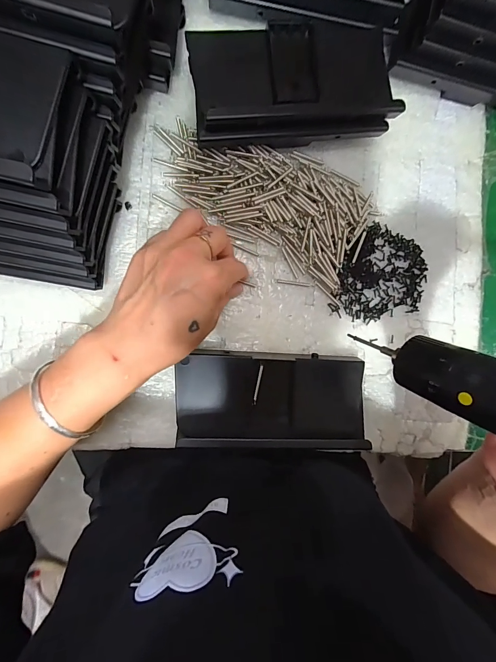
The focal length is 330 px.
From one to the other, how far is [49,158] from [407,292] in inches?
11.98

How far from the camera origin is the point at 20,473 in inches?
7.93

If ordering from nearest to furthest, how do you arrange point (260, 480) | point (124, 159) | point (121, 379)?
point (121, 379), point (260, 480), point (124, 159)

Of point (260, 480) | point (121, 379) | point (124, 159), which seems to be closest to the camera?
point (121, 379)

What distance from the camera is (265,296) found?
30.0 cm

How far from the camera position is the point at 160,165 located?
0.289m

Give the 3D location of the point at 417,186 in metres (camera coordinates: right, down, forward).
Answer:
(0.165, -0.141, 0.317)

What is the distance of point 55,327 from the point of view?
0.912ft

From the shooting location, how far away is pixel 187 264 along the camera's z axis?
0.212 metres

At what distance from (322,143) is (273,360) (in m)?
0.211

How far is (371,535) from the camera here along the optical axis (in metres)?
0.206

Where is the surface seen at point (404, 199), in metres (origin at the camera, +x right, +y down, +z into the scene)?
(0.152, -0.128, 0.317)

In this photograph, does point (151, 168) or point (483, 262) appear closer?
point (151, 168)

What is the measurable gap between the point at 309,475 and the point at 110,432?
17.1 centimetres

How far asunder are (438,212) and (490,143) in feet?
0.328

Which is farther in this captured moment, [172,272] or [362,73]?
[362,73]

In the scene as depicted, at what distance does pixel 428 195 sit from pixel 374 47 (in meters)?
0.136

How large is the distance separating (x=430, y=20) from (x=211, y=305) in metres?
0.303

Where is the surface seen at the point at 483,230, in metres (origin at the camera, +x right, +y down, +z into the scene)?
(0.243, -0.104, 0.335)

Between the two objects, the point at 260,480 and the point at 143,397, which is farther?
the point at 143,397

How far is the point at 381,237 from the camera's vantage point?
0.312 metres

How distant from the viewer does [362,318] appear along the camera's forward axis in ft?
1.024

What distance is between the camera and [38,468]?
0.209 meters
